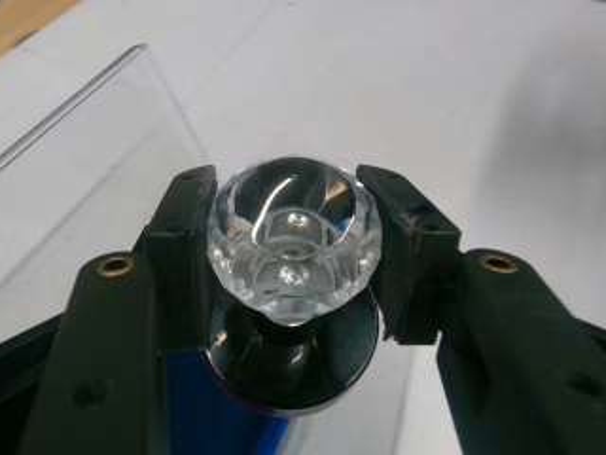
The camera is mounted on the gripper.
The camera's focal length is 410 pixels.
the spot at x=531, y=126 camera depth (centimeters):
29
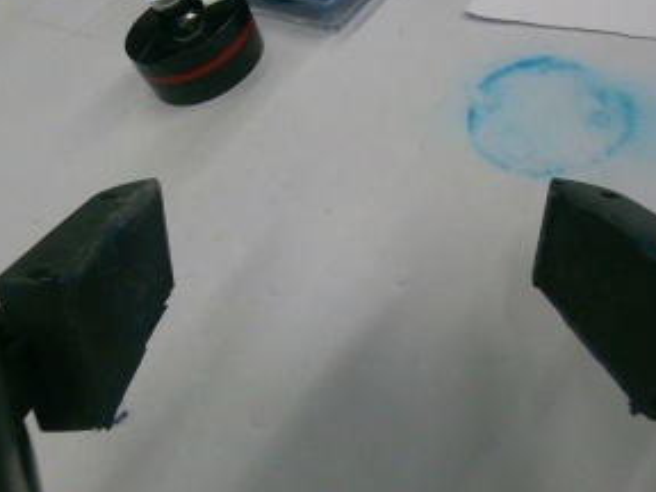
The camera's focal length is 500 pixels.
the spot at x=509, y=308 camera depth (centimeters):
12
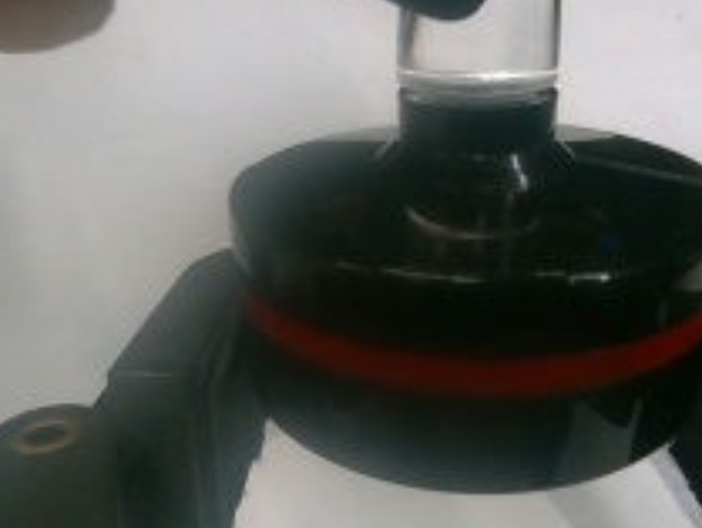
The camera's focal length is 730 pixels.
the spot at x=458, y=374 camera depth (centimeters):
7
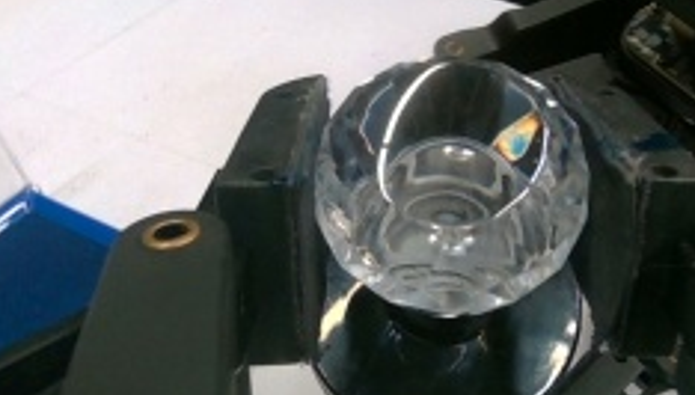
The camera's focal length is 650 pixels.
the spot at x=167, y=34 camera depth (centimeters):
41
